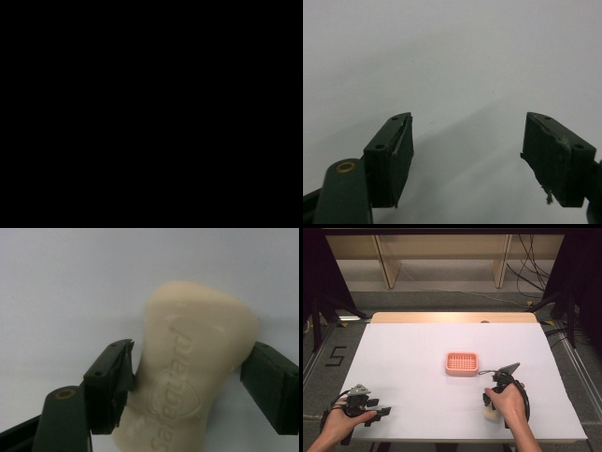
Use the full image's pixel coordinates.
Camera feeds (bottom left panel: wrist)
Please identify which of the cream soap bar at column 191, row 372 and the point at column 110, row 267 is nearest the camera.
The cream soap bar at column 191, row 372 is nearer the lens.
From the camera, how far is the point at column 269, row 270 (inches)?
Roughly 3.8 inches.
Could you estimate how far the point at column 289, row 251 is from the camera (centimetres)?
Roughly 9.2 centimetres from the viewpoint.
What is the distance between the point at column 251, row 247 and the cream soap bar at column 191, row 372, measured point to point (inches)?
Roughly 2.8 inches in a straight line.
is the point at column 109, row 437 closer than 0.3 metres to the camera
Yes.
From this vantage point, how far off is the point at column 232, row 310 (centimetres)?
Close to 7.3 centimetres.
